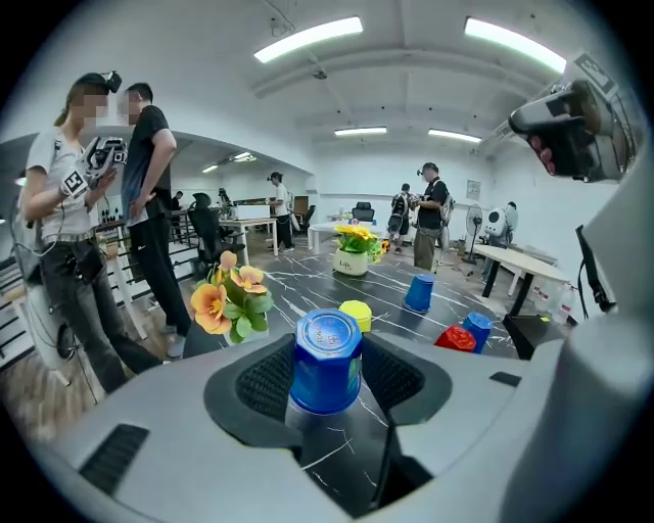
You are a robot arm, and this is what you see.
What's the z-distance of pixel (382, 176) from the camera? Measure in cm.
444
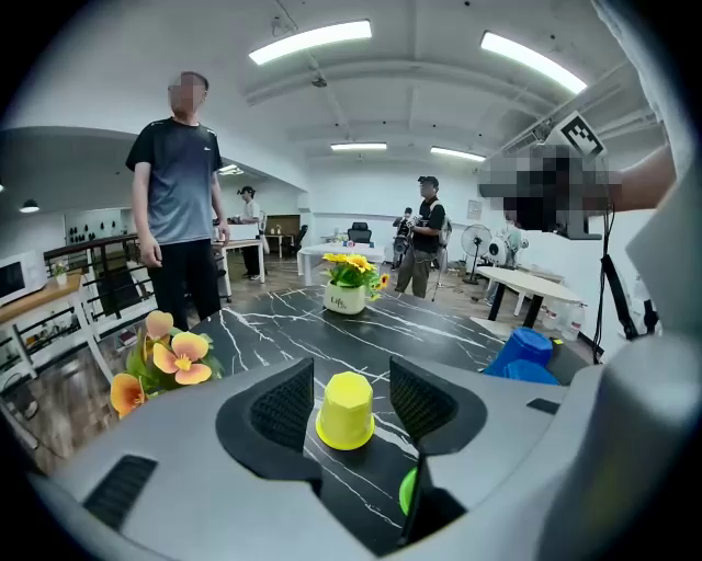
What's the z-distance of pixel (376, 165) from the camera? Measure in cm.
442
